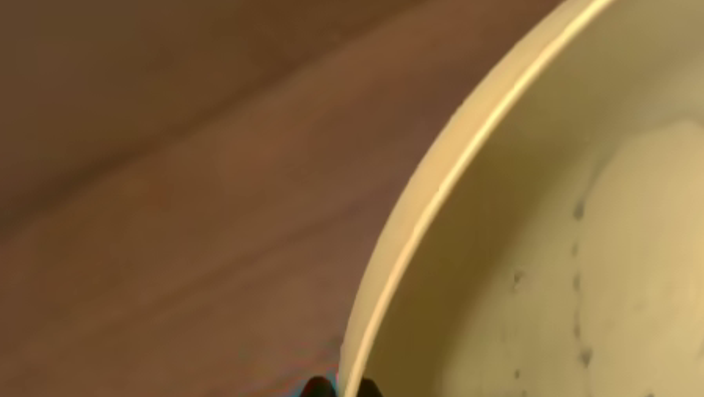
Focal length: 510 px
What's the 3D distance the spot at (x=124, y=311) to the spot at (x=482, y=49)?
Estimated: 14.0 inches.
How far away does the spot at (x=279, y=270) sit from the point where this was shot?
The spot at (x=279, y=270) sits about 14.8 inches away.
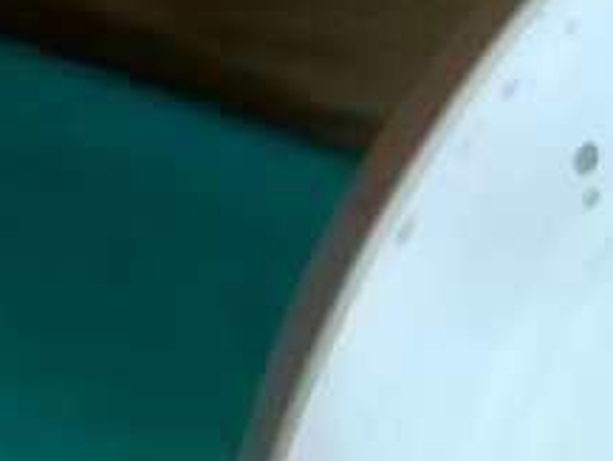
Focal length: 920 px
What's the 3D distance the spot at (x=346, y=15) to the spot at (x=145, y=89)?
Estimated: 2.6 inches.
How far away does the spot at (x=388, y=431) sit from the point where this was shot?
The spot at (x=388, y=431) sits about 4.0 inches away.
